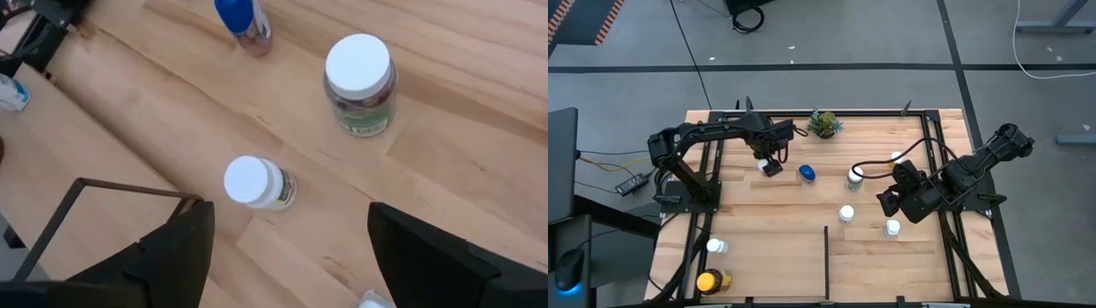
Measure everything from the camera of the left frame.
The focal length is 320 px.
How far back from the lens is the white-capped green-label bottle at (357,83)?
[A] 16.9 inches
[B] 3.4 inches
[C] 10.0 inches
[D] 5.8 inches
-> [C]
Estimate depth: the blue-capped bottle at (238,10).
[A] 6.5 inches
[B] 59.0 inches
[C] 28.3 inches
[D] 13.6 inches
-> [D]
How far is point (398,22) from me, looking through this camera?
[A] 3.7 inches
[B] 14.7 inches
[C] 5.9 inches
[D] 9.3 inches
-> [B]
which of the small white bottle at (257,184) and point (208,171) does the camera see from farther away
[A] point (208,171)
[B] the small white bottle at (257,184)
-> [A]
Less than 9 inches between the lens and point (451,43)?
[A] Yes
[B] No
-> [B]
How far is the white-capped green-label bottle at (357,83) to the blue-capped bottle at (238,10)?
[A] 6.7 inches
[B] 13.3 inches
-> [A]
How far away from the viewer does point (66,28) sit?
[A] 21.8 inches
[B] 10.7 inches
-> [A]
